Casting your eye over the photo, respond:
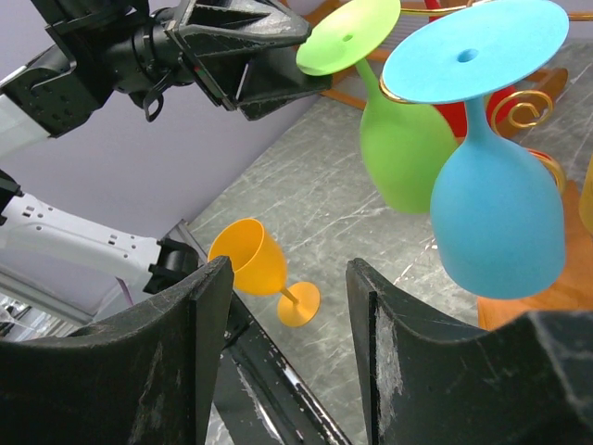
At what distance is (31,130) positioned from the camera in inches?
13.17

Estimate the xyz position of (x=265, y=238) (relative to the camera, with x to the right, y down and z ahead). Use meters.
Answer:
(-0.045, 0.022, 0.436)

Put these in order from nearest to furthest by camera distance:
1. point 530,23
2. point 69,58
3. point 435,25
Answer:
point 530,23 < point 435,25 < point 69,58

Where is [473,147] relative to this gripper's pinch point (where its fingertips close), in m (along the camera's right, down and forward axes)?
(0.098, -0.057, 0.054)

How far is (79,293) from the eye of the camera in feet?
2.591

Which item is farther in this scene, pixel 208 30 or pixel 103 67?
pixel 103 67

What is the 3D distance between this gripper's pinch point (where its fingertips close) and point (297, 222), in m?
0.526

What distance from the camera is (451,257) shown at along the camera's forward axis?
9.84 inches

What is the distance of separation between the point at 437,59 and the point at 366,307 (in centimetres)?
12.6

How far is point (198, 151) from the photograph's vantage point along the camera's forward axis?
81.7 cm

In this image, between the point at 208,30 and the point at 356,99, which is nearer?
the point at 208,30

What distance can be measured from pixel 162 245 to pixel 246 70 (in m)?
0.359

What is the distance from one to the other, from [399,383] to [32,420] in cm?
6.1

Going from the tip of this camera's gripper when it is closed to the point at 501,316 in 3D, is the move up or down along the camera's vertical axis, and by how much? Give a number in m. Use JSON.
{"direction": "down", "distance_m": 0.088}

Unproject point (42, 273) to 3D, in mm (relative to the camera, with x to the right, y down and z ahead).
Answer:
(-532, 108, 734)

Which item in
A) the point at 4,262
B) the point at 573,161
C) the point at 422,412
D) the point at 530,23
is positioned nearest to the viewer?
the point at 422,412

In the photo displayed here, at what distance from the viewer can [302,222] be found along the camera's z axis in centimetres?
66.8

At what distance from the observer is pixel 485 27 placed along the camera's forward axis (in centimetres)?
16.6

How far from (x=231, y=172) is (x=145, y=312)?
816 millimetres

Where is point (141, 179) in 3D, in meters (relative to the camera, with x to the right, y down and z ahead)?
(-0.346, -0.086, 0.774)

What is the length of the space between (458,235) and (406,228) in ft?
1.070

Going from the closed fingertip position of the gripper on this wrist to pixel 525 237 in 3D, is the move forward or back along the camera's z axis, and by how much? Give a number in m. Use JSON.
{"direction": "forward", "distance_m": 0.062}

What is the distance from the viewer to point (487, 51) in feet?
0.513

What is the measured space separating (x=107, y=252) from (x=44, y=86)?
0.255 m

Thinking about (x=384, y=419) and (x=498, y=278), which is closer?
(x=384, y=419)

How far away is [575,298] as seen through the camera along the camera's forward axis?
1.217 ft

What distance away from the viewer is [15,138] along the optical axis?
1.114 ft
